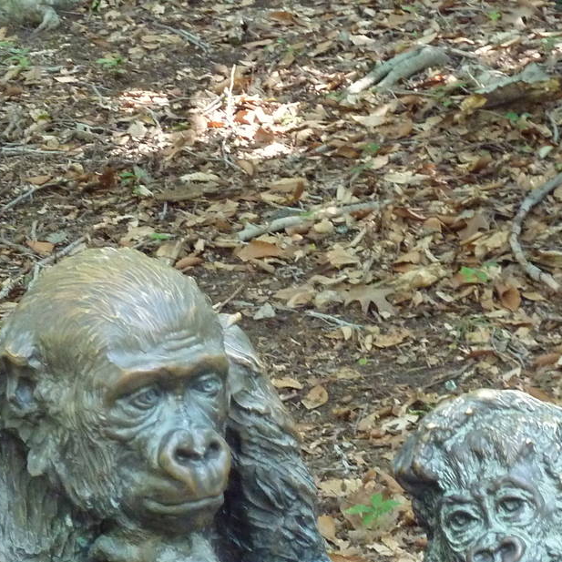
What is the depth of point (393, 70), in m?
8.83
